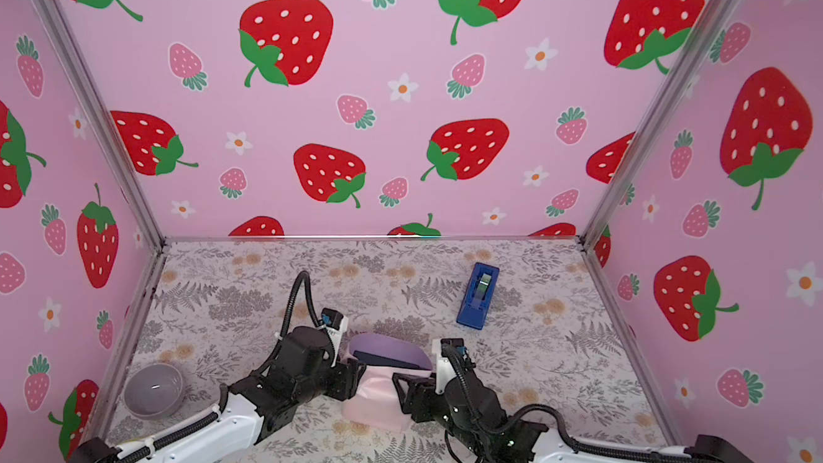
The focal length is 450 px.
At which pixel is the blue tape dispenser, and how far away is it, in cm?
(477, 297), 104.5 cm
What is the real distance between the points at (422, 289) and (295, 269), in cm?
33.1
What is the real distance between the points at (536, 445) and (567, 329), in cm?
52.9
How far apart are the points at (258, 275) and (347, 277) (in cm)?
22.9
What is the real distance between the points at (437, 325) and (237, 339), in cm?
46.6
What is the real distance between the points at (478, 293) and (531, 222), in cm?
33.6
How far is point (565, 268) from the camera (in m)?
1.185
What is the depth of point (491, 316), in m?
1.086
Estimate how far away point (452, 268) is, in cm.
118.4
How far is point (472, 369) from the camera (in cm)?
73.3
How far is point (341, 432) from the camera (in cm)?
90.4
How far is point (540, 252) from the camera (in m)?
1.224
